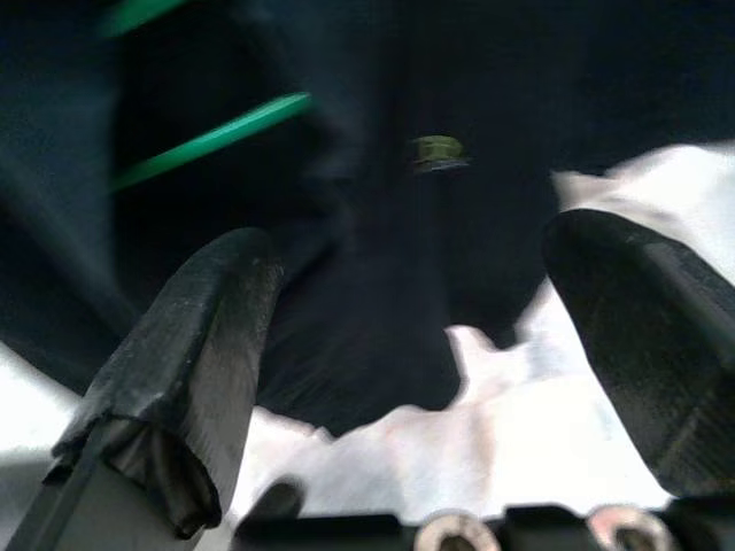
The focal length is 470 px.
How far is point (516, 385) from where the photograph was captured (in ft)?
2.39

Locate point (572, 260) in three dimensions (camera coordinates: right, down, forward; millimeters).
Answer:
(40, -3, 91)

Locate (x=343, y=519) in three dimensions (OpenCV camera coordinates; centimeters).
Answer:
(-0.3, 2.9, 5.5)

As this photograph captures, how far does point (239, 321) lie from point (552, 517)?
2.04 inches

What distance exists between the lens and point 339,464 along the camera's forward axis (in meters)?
0.73

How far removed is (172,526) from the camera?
6.5 centimetres

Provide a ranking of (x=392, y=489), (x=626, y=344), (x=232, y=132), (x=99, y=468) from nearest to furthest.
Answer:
1. (x=99, y=468)
2. (x=626, y=344)
3. (x=232, y=132)
4. (x=392, y=489)

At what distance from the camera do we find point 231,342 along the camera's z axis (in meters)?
0.07

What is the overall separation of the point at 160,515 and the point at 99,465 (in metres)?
0.01

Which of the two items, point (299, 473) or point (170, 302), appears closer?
point (170, 302)

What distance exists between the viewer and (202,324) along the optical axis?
63 millimetres

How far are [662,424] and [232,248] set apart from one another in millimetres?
74

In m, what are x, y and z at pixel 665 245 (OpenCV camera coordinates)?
(0.048, -0.005, 0.074)

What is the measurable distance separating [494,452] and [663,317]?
71.3cm

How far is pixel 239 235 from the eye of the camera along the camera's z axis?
0.09 meters

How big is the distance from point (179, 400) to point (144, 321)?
1.4 centimetres

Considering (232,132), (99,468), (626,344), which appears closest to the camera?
(99,468)

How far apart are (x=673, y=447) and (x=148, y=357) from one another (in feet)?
0.24

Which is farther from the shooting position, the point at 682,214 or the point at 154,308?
the point at 682,214

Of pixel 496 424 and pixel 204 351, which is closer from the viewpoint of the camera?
pixel 204 351

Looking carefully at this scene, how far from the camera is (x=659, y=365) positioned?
2.70 inches

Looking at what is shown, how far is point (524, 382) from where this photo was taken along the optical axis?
2.392 ft

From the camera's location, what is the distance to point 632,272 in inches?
2.90
